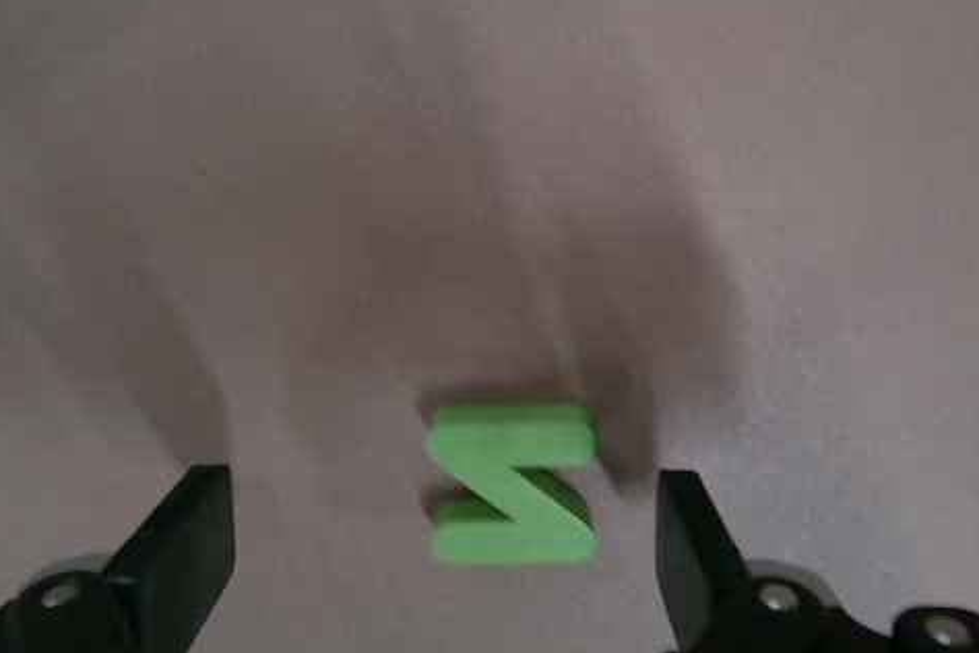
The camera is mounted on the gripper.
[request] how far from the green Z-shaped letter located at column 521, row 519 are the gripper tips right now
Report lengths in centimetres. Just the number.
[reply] 1.9
